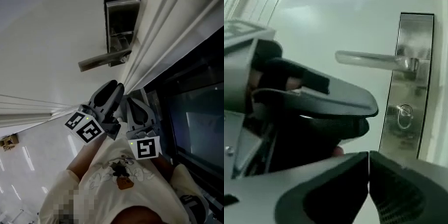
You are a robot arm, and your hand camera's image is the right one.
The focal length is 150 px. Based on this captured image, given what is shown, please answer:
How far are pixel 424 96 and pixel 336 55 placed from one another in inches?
6.32

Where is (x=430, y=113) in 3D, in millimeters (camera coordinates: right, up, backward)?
(155, -8, -215)

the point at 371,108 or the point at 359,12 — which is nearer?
the point at 371,108

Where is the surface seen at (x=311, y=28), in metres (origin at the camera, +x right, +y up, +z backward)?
(-0.073, 0.211, -0.352)

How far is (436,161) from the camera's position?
18.7 centimetres

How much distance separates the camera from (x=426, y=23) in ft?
0.690

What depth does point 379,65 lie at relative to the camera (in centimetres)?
20.6

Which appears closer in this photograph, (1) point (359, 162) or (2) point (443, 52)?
(1) point (359, 162)

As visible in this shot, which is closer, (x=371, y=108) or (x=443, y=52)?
(x=371, y=108)

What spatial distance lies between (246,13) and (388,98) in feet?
2.354

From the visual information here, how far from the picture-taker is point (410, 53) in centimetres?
22.8

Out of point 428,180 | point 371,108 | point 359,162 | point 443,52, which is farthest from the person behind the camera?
point 443,52

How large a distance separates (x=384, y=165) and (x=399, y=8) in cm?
30.7

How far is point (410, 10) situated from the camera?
0.229m

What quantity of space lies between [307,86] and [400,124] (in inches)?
6.99

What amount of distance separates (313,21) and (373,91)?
0.254 m

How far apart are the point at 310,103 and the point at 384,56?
14.0cm

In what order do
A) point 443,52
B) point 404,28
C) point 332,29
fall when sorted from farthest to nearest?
point 332,29 > point 404,28 > point 443,52

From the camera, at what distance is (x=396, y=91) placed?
240 millimetres

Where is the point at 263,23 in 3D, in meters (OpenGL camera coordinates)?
(-0.275, 0.302, -0.466)

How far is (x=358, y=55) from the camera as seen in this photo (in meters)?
0.214

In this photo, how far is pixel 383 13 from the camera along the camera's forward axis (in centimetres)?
25.8

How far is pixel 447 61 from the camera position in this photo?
177 millimetres
